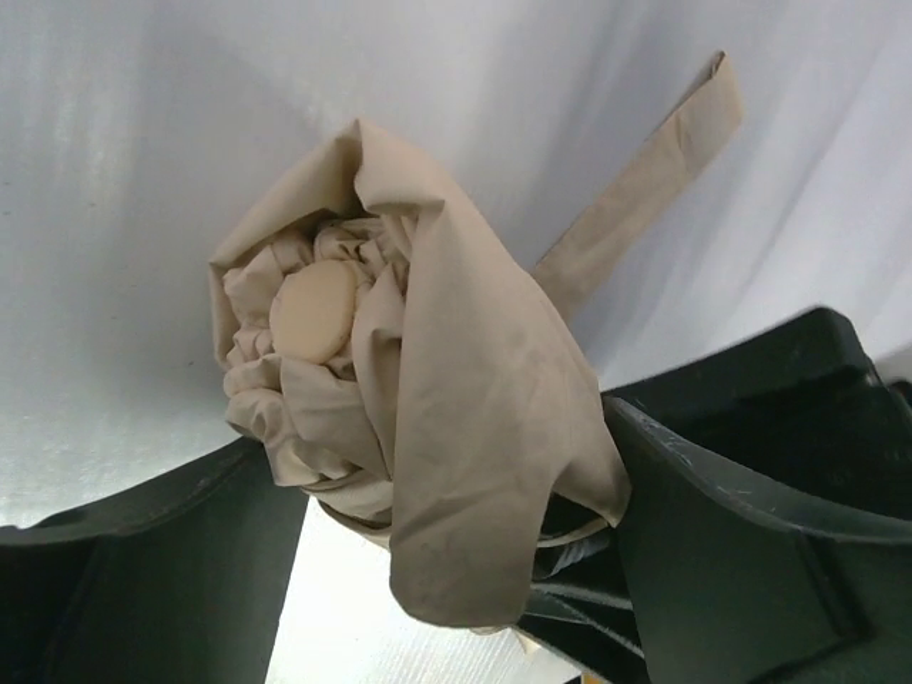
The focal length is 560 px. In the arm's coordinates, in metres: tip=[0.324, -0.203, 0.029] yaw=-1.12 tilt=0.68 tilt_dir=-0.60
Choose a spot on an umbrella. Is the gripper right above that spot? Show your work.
Umbrella: at (456, 401)
Spot straight below the gripper: (407, 370)
Offset right in the image ~ -0.026 m, after correcting for the viewing angle (in raw pixels, the point is right of the landing spot)
Offset up in the image ~ 0.040 m, after correcting for the viewing angle (in raw pixels, the point is below the landing spot)
Image right, in the arm's axes = (cos(yaw), sin(yaw)) = (cos(-1.12), sin(-1.12)) = (0.436, -0.900)
Image up, in the arm's axes = (-sin(yaw), cos(yaw)) = (0.900, 0.436)
Move = offset right * image right + offset up * image up = -0.026 * (0.436, -0.900) + 0.040 * (0.900, 0.436) = (0.025, 0.041) m
Target = tip + move = (0.324, -0.203) + (0.025, 0.041) = (0.349, -0.162) m
Length of the move = sqrt(0.025**2 + 0.041**2) = 0.048 m
Lined up (within 0.02 m)? 0.048 >= 0.02, so no
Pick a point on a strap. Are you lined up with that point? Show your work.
Strap: at (641, 171)
Spot straight below the gripper: (407, 370)
Offset right in the image ~ 0.090 m
Offset up in the image ~ 0.045 m
Image right, in the arm's axes = (cos(yaw), sin(yaw)) = (cos(-1.12), sin(-1.12)) = (0.436, -0.900)
Image up, in the arm's axes = (-sin(yaw), cos(yaw)) = (0.900, 0.436)
Move = offset right * image right + offset up * image up = 0.090 * (0.436, -0.900) + 0.045 * (0.900, 0.436) = (0.080, -0.061) m
Target = tip + move = (0.324, -0.203) + (0.080, -0.061) = (0.404, -0.264) m
Length of the move = sqrt(0.080**2 + (-0.061)**2) = 0.101 m
Lined up (within 0.02 m)? 0.101 >= 0.02, so no
